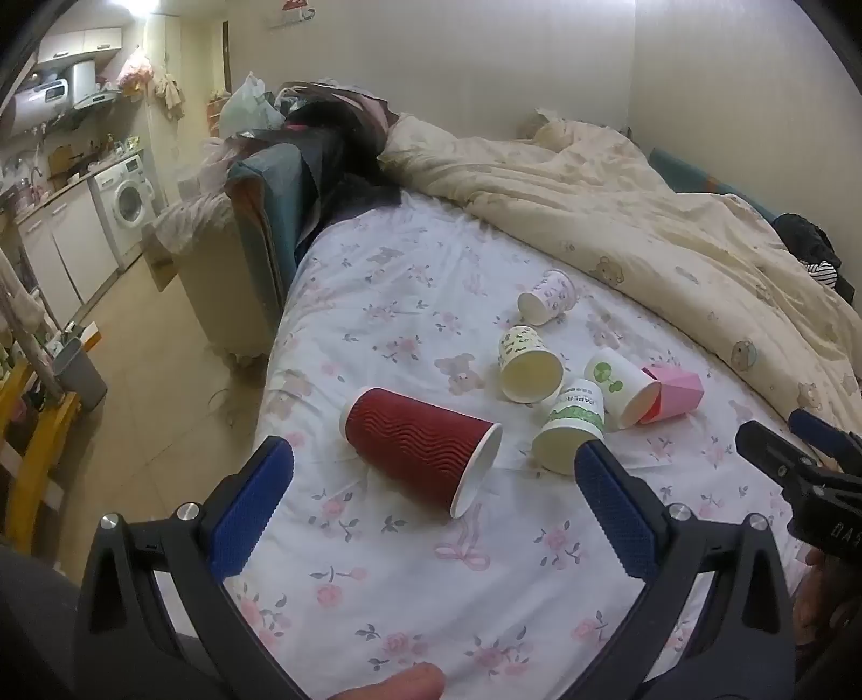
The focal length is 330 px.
### Would a 3.5 cm slot accommodate the small pink-patterned cup near <552, 297> widthwise? Answer yes or no.
No.

### What is the Euclidean distance between the red ribbed cup near <438, 450> and the floral bedsheet near <357, 584>? Use a full sentence.
The red ribbed cup near <438, 450> and the floral bedsheet near <357, 584> are 12.8 cm apart.

